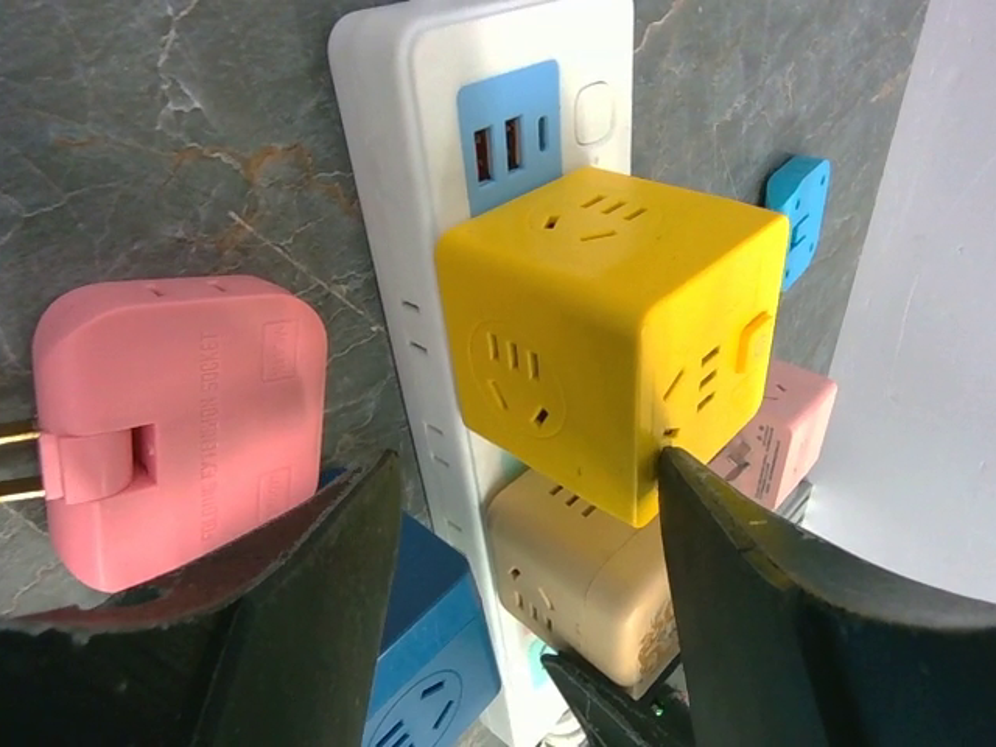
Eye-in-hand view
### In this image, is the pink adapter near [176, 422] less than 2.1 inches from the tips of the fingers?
no

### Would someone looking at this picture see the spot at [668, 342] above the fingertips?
yes

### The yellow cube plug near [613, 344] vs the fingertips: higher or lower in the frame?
higher

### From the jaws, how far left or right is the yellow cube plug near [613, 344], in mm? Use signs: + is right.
+17

